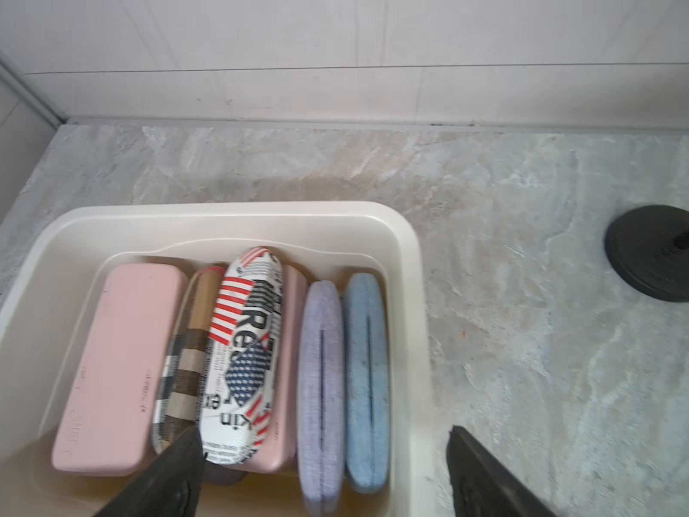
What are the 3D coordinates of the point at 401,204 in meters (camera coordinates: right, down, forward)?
(0.081, -0.072, 0.442)

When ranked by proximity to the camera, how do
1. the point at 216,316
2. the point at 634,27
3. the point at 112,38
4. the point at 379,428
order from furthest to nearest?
the point at 112,38 → the point at 634,27 → the point at 216,316 → the point at 379,428

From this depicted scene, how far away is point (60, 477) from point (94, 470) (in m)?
0.045

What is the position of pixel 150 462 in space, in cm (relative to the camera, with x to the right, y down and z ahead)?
(-15.4, 15.0, 20.9)

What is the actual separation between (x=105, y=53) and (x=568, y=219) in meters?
0.755

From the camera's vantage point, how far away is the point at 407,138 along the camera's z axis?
19.28 inches

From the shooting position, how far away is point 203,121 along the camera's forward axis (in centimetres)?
54.5

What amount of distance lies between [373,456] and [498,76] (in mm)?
481

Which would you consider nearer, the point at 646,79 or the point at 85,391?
the point at 85,391

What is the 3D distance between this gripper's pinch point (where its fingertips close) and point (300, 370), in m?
0.129

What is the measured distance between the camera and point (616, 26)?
0.383 meters

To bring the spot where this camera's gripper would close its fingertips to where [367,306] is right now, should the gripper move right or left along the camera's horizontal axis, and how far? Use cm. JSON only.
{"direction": "right", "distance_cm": 2.5}

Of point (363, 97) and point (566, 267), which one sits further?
point (363, 97)

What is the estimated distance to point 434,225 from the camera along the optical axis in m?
0.423

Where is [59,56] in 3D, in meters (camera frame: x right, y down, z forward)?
(-0.502, -0.331, 0.487)

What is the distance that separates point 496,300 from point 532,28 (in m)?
0.314

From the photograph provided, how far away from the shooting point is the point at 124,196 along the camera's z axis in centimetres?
48.8

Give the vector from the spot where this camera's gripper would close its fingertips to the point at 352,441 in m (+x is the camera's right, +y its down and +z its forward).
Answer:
(0.013, 0.069, 0.114)

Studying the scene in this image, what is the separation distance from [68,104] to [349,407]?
785mm

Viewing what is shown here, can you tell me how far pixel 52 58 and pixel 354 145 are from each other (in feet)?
1.823

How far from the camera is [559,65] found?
1.390 ft

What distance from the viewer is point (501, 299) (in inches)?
14.75

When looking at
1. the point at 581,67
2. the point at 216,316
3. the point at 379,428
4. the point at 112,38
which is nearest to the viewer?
the point at 379,428

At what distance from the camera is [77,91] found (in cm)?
54.1

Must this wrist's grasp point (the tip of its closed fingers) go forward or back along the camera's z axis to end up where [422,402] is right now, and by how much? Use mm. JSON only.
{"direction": "forward", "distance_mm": 79}

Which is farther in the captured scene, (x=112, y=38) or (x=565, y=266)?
(x=112, y=38)

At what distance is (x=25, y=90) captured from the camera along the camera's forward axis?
54.0 cm
